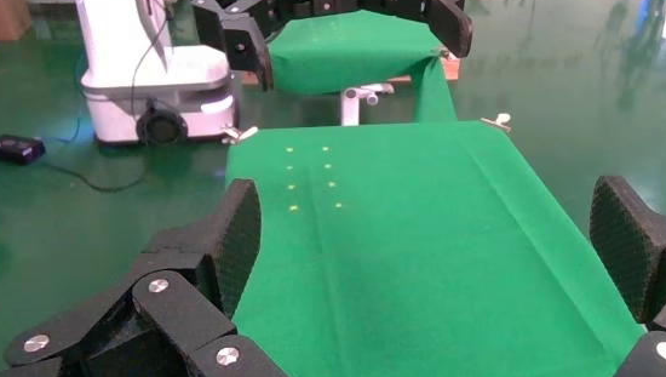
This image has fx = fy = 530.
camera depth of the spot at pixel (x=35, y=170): 2.072m.
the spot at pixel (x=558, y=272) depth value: 0.751m.
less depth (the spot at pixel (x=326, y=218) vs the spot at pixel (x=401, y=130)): The spot at pixel (x=326, y=218).
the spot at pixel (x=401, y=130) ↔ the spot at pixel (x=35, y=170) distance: 1.569m.
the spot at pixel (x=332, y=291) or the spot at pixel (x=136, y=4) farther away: The spot at pixel (x=136, y=4).
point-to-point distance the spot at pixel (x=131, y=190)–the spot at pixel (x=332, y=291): 1.382m.
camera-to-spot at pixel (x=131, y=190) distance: 1.927m.
